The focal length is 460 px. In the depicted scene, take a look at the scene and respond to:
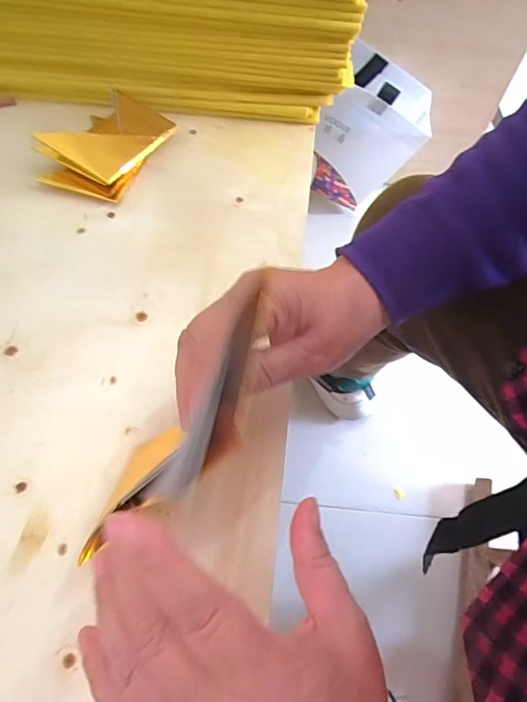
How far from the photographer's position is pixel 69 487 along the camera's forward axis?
0.280m

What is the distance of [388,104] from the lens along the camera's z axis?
29.82 inches

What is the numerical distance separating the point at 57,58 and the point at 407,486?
697 mm

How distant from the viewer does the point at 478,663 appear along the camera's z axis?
26.0 centimetres

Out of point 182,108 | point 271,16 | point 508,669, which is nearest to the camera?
point 508,669

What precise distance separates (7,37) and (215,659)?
51.4cm

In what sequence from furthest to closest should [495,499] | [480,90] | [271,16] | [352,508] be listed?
[480,90]
[352,508]
[271,16]
[495,499]

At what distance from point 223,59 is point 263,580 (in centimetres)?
43.1

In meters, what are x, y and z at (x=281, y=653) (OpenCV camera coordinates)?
(0.007, 0.109, 0.165)

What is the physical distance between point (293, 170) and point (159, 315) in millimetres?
203

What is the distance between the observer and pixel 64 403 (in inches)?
11.88

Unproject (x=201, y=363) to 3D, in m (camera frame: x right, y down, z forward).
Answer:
(-0.031, 0.006, 0.228)

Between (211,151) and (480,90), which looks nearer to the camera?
(211,151)

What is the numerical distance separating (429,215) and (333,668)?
227 mm

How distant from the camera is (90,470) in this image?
28.6cm

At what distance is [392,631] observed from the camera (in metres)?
0.617

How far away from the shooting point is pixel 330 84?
43.2 cm

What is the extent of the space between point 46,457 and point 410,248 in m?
0.252

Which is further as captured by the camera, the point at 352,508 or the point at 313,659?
the point at 352,508

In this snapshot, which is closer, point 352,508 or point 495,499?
point 495,499

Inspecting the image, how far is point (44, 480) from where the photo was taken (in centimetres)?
28.1

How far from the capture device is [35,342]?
32.6 cm

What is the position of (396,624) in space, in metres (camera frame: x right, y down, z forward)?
(0.180, 0.370, 0.621)
